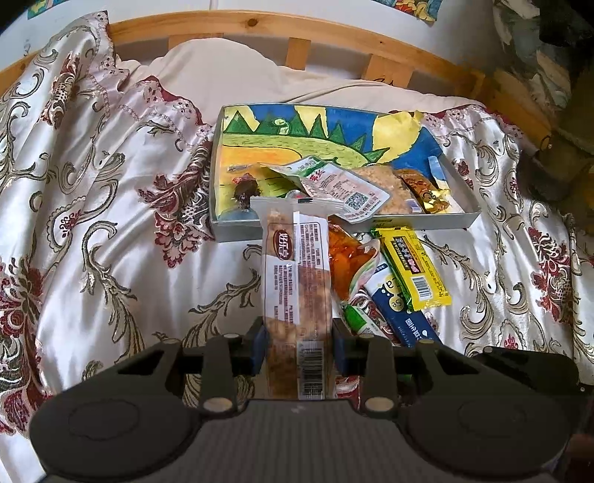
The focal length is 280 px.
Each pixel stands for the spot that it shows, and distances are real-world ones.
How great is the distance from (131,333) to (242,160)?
0.273 m

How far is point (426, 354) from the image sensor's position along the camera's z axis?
0.268 ft

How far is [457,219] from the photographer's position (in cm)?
32.6

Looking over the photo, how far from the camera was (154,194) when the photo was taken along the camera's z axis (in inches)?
10.68

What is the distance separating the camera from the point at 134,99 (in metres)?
0.312

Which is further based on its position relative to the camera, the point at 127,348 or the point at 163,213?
the point at 163,213

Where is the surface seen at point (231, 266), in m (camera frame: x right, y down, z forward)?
(-0.067, 0.009, 0.266)

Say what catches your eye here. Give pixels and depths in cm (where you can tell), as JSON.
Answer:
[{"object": "yellow packet", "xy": [412, 269], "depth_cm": 27.0}, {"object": "bed", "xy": [111, 223], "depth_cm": 21.6}, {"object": "long clear snack packet", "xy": [295, 282]}, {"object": "orange packet", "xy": [347, 260], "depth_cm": 25.1}, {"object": "painted tray", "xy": [230, 227], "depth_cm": 27.2}, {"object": "blue packet", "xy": [401, 312], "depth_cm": 25.8}]

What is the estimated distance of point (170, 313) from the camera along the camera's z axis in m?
0.220

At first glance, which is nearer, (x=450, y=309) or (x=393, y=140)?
(x=450, y=309)

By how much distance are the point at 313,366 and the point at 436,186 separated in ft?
1.201

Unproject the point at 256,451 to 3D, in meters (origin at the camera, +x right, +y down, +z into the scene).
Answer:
(-0.009, 0.039, 0.045)

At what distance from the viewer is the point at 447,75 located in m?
0.529

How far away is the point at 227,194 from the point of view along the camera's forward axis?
31.1 cm

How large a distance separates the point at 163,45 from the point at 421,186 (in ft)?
1.932

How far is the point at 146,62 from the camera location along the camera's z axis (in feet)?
1.377

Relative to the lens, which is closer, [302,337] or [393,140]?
[302,337]

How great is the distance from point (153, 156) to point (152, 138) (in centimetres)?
3.3
